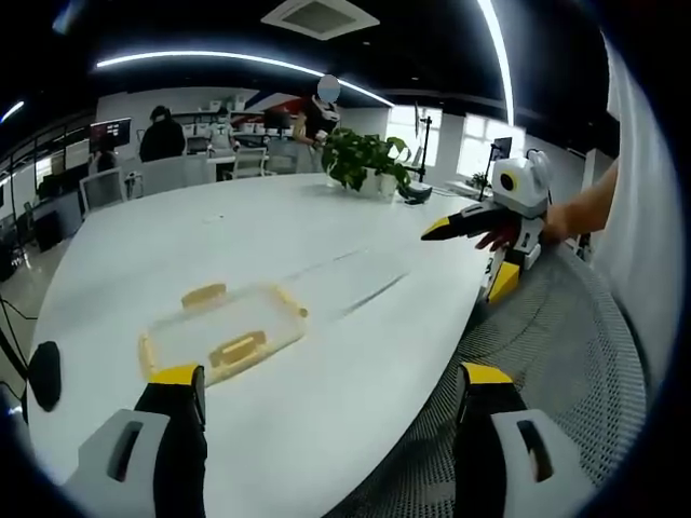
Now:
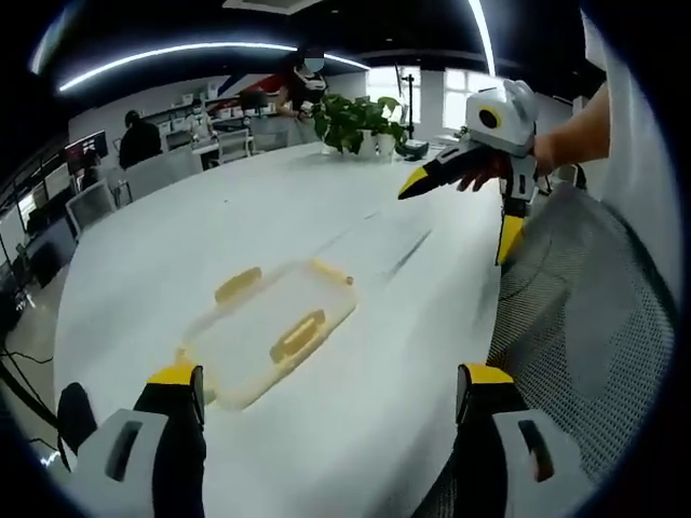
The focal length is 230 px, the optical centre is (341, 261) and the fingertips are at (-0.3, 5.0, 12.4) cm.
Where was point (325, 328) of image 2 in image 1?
[265, 349]
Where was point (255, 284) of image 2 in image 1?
[218, 298]
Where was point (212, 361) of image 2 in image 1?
[165, 352]
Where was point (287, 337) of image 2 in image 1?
[226, 347]
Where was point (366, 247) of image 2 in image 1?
[332, 284]
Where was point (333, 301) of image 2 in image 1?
[280, 327]
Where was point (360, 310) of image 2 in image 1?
[306, 340]
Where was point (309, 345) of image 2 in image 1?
[247, 360]
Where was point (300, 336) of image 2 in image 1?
[238, 349]
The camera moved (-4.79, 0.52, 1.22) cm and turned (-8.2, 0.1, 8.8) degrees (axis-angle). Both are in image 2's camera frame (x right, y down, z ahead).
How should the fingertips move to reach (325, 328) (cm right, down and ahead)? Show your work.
In image 1: (265, 349)
Lens distortion: too large to triangulate
Depth by eye ≈ 20.0 cm
Right of the camera ≈ -1.4 cm
Down from the camera ≈ 6.0 cm
From the fingertips = (right, down, depth) − fingertips = (-1.4, 6.0, 20.0) − (-0.3, 5.0, 12.4) = (-1.1, 1.0, 7.6) cm
Between the fingers? no
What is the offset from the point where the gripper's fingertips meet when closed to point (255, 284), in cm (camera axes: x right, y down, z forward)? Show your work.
In image 1: (218, 298)
Lens distortion: too large to triangulate
Depth by eye ≈ 25.2 cm
Right of the camera ≈ -10.0 cm
Down from the camera ≈ 2.6 cm
From the fingertips = (right, down, depth) − fingertips = (-10.0, 2.6, 25.2) − (-0.3, 5.0, 12.4) = (-9.7, -2.4, 12.8) cm
Between the fingers? no
